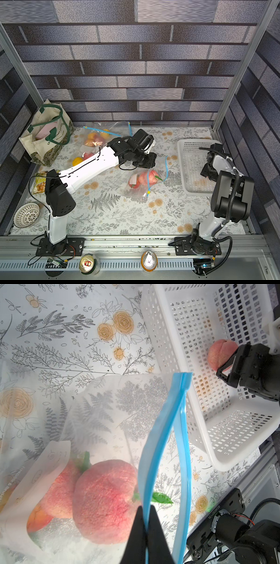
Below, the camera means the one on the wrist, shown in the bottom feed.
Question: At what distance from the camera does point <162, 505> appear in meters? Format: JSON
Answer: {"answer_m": 0.324}

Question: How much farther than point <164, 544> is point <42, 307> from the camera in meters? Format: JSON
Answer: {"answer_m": 0.168}

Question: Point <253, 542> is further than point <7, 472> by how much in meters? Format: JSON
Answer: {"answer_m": 0.070}

